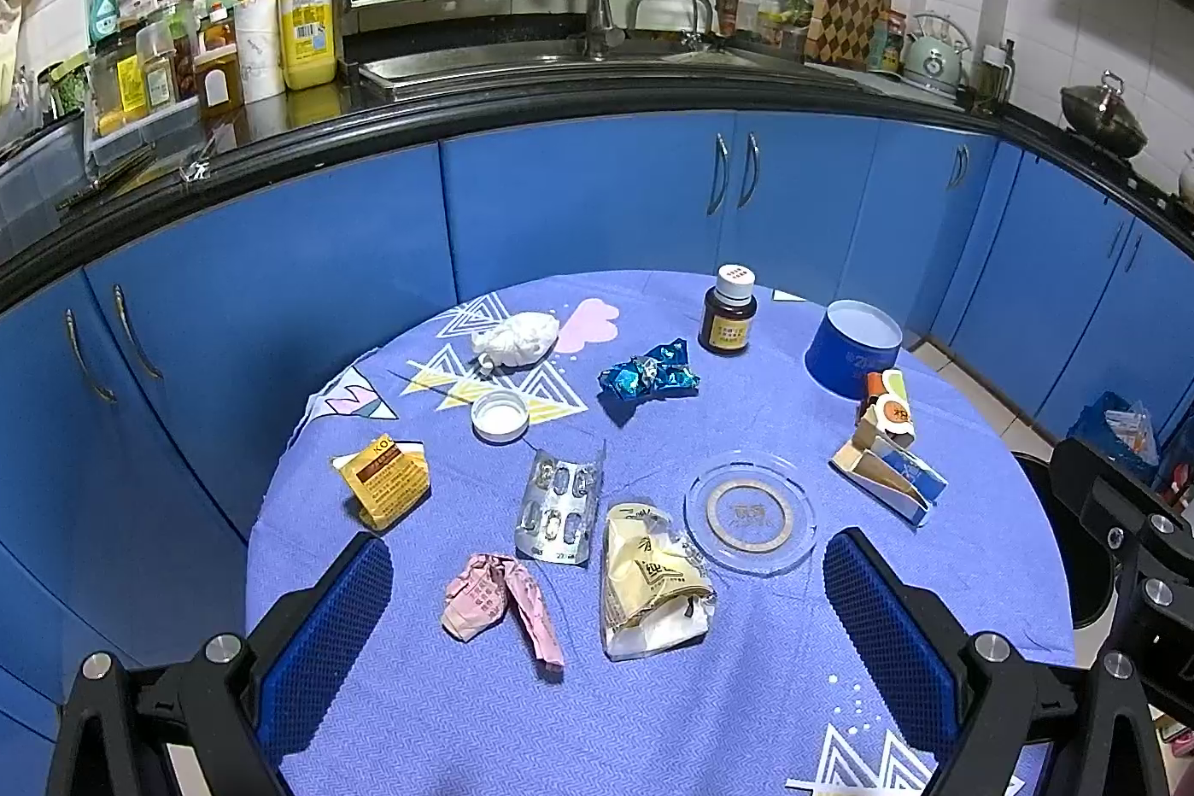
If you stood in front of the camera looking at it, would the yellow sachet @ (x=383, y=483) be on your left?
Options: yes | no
no

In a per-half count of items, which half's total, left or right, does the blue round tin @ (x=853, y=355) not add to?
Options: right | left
left

